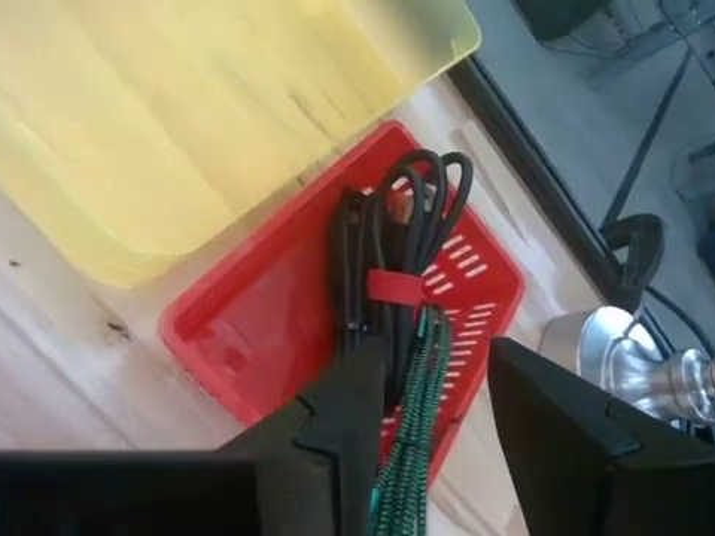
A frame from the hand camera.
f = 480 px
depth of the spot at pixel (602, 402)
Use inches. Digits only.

2.8

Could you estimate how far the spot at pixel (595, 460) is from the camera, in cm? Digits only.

6.0

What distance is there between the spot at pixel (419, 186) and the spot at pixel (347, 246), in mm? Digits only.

46

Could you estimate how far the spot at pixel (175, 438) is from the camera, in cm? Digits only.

19.4

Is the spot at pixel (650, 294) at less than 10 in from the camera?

no

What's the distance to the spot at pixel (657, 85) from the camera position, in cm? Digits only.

332.9

